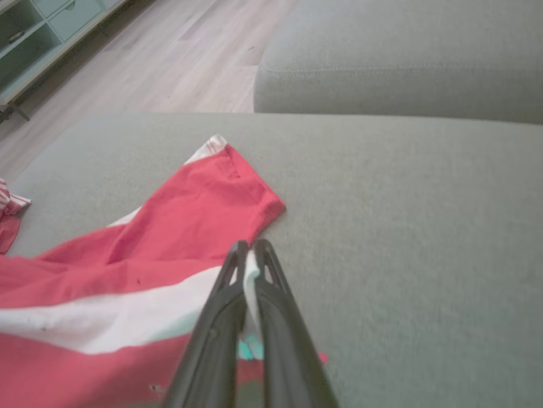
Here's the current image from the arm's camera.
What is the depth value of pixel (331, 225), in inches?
10.1 inches.

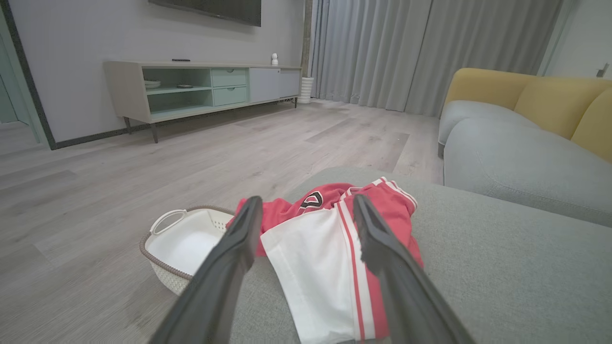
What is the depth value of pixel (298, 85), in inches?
118.2 inches.

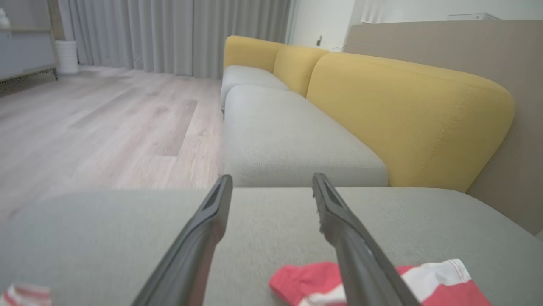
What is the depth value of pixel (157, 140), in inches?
51.6 inches.

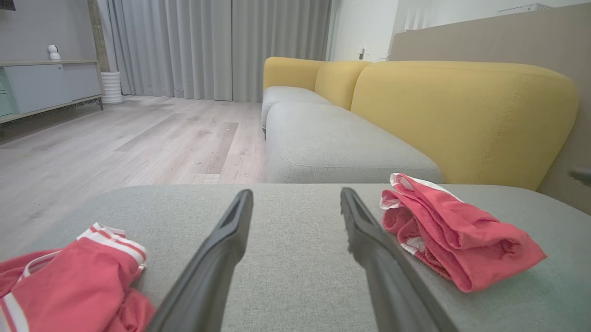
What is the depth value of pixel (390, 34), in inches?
67.5 inches.

